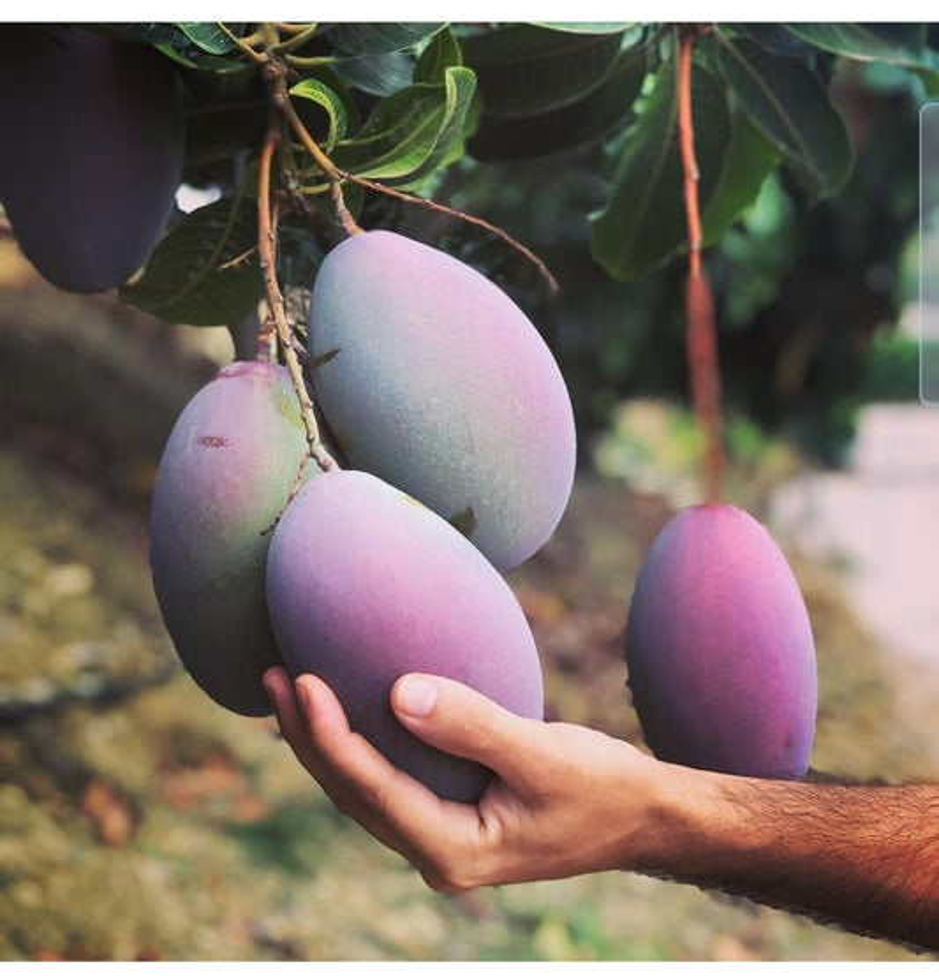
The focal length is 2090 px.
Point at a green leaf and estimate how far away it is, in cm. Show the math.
Pixel: (659, 177)
Endpoints: (615, 277), (705, 69)
Size in the image = sqrt((705 - 615)**2 + (277 - 69)**2) = 227 px
Real size ~ 8.2 cm
Distance from the camera = focal length * real size / size in the image = 2090 * 8.2 / 227 = 75.5 cm
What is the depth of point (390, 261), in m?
0.577
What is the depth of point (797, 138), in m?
0.743
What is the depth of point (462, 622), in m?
0.544
